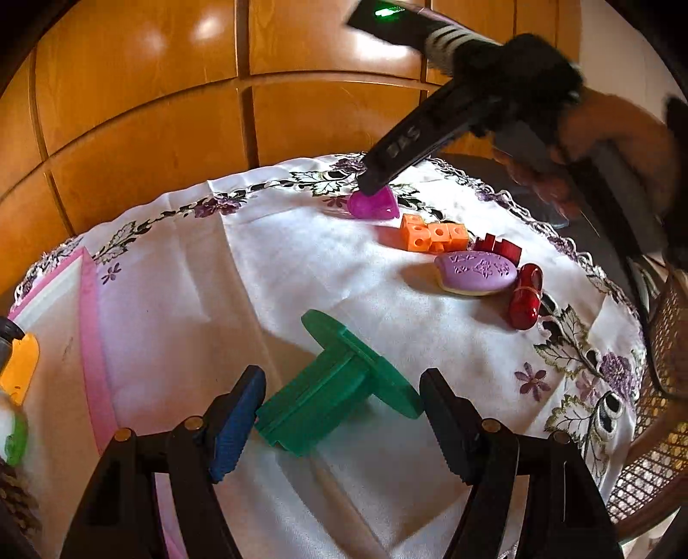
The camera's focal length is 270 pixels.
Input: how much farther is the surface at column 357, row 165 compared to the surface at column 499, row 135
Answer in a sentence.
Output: Seen from the camera, the surface at column 357, row 165 lies further off than the surface at column 499, row 135 by about 27.5 cm.
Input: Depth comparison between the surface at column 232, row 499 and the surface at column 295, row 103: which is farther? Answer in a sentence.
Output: In terms of distance to the camera, between the surface at column 232, row 499 and the surface at column 295, row 103 the larger belongs to the surface at column 295, row 103.
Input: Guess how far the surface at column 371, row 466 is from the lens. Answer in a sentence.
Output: The surface at column 371, row 466 appears at a camera distance of 10.7 cm.
